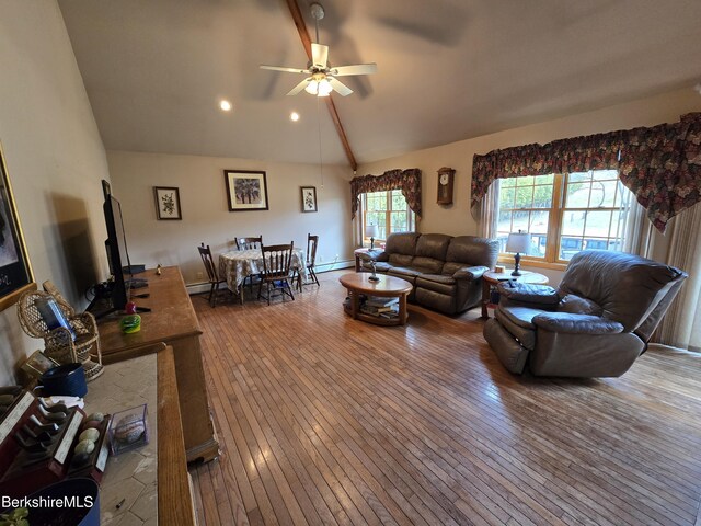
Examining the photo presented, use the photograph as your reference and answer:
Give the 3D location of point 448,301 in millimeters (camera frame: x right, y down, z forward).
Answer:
(1303, 517, 3791)

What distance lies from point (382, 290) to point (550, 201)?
248 centimetres

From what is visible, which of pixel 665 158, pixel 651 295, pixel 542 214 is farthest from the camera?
pixel 542 214

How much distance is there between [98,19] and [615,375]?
19.4ft

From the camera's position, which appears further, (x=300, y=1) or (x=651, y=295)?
(x=300, y=1)

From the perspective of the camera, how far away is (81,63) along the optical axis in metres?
3.27

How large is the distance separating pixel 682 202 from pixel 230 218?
6.09 metres

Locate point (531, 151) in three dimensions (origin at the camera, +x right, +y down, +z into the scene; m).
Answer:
(2.28, -1.40, 3.59)

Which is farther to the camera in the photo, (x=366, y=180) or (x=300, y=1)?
(x=366, y=180)

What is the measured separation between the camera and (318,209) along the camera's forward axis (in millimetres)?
6480

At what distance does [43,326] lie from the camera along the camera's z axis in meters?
1.10

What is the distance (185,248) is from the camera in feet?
17.0

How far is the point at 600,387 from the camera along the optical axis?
2.34 meters

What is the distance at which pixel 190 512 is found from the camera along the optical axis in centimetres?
65

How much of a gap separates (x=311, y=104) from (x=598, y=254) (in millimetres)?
4436

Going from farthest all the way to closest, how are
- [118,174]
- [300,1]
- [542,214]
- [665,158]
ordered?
[118,174] > [542,214] > [300,1] > [665,158]

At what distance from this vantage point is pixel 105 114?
3932mm

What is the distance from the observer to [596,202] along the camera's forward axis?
331 cm

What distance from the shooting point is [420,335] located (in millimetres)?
3303

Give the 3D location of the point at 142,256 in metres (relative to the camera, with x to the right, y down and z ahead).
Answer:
(-3.52, -0.10, 4.84)

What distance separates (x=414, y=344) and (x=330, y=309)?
1.55 meters

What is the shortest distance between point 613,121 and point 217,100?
4.99 m
